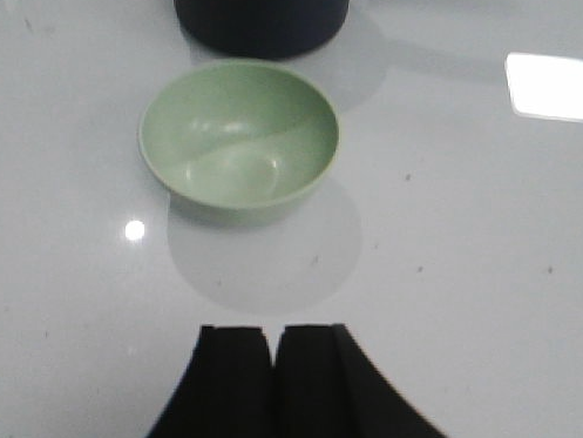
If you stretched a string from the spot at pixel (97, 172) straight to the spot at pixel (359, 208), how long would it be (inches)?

roughly 7.7 in

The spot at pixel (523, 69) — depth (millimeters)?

roughly 524 mm

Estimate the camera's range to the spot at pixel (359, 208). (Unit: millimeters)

roughly 426 mm

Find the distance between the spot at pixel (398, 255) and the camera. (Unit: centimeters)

roughly 40.6 cm

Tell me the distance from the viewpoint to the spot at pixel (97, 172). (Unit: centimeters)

roughly 42.6 cm

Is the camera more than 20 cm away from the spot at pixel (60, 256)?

yep

